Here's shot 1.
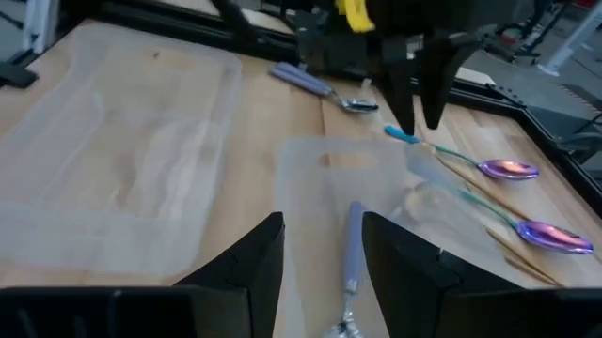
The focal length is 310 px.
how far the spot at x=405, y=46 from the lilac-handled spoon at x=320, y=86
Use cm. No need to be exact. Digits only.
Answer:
22
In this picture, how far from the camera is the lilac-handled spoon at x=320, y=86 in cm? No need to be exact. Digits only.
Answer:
45
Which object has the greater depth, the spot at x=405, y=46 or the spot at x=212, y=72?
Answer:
spot at x=212, y=72
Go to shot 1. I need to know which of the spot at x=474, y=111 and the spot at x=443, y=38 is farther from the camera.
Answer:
spot at x=474, y=111
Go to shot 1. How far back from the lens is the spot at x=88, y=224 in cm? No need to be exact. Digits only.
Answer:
23
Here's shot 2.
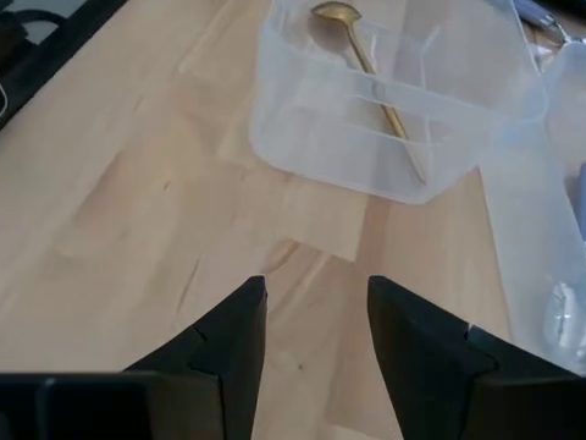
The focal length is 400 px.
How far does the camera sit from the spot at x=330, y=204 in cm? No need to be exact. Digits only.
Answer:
23
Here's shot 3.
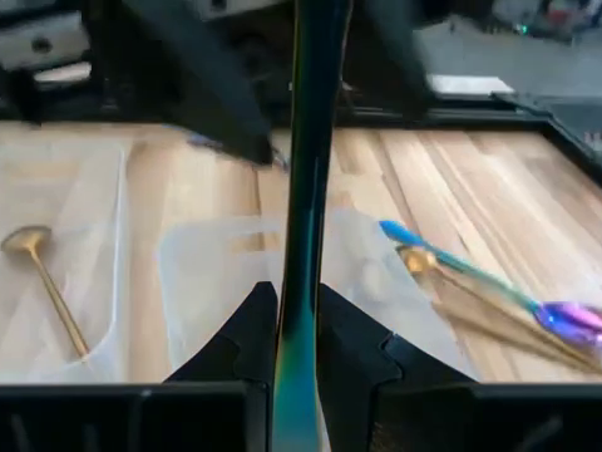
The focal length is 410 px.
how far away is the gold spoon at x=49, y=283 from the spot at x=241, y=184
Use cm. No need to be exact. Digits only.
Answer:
21
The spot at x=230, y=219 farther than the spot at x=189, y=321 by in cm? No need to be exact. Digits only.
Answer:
9
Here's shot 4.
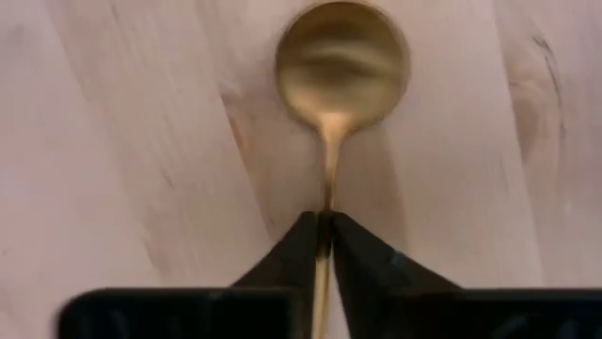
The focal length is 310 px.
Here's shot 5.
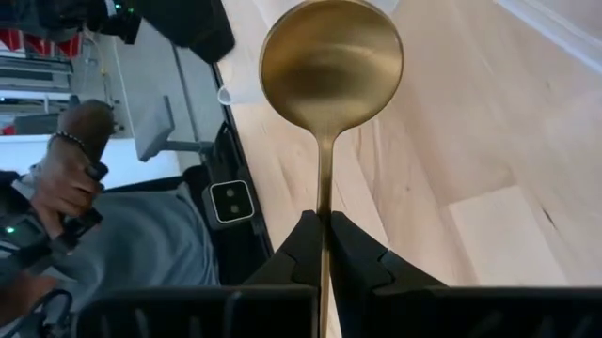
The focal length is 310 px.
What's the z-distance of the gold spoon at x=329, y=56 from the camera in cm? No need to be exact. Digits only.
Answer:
10
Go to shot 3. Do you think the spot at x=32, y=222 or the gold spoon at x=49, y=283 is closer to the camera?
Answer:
gold spoon at x=49, y=283
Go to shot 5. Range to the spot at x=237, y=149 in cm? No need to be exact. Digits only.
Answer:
38
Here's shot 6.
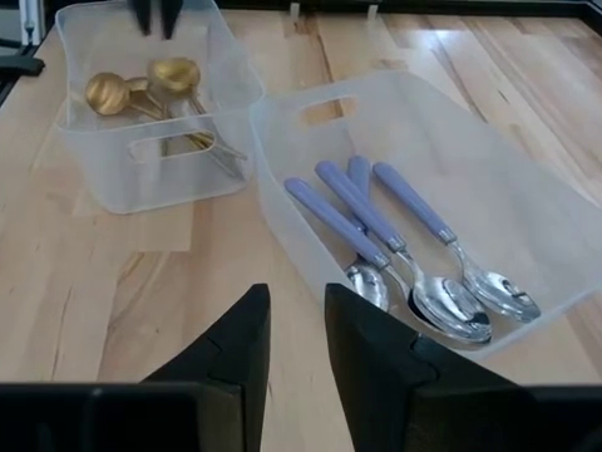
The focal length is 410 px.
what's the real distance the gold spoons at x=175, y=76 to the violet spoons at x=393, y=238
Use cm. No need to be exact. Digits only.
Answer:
27
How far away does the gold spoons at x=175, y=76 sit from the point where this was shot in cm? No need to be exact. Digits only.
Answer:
40
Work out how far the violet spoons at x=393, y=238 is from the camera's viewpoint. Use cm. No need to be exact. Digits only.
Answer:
30
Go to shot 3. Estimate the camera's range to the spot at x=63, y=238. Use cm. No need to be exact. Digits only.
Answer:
34
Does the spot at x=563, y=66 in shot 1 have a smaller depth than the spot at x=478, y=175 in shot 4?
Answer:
No.
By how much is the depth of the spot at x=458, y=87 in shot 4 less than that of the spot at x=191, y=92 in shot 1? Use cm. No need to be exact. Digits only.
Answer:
28
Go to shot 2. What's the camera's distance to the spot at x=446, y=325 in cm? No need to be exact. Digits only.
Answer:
8
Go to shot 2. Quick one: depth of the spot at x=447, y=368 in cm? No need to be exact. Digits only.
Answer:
7
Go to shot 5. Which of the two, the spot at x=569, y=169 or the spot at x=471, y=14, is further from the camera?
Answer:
spot at x=471, y=14
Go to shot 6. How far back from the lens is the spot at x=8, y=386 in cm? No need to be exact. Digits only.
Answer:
3
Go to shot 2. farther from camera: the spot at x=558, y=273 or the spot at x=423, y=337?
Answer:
spot at x=558, y=273
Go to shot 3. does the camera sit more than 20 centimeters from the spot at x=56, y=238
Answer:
Yes.
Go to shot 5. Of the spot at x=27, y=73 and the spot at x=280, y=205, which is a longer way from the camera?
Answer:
spot at x=27, y=73
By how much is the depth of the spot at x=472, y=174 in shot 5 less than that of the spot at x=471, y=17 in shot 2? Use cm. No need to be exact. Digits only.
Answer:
22
